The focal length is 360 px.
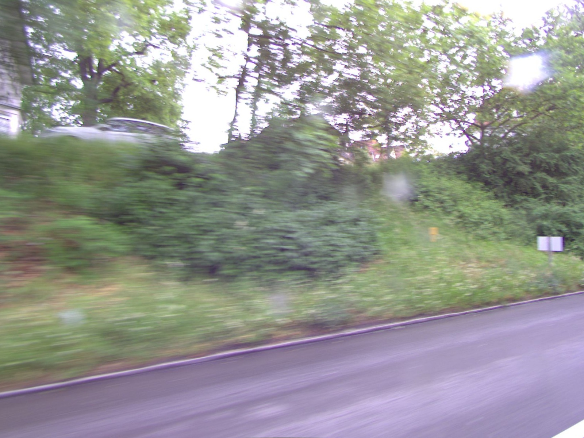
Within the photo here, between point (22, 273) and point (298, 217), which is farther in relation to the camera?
point (298, 217)

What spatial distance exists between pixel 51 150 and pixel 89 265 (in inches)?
180

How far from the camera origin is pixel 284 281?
6.44 meters

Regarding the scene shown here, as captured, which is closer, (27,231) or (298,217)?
(27,231)

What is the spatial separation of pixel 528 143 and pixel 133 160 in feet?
54.2

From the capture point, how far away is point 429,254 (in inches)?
367

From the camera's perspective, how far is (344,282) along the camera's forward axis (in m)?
6.35

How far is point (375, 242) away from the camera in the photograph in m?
9.04

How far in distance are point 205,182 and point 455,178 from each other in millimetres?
12245

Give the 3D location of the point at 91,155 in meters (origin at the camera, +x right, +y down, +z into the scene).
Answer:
(-5.40, -1.64, 9.60)

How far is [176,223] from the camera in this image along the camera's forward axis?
6.89 metres

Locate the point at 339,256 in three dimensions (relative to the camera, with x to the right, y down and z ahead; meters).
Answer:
(0.99, 0.73, 7.45)

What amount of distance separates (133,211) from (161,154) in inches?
58.4

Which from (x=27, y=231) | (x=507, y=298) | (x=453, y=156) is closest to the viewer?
(x=27, y=231)

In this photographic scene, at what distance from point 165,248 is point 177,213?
72cm

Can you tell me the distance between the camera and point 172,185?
25.6ft

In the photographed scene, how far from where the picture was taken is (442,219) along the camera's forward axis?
13.2 meters

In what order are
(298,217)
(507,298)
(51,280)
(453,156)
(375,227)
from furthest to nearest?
(453,156), (375,227), (507,298), (298,217), (51,280)

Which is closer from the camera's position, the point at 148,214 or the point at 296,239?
the point at 296,239

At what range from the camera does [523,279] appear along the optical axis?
9.23 meters

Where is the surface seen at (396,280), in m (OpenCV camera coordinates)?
(2.18, 1.25, 7.54)

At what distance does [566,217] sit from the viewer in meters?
13.5

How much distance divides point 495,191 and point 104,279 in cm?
1594
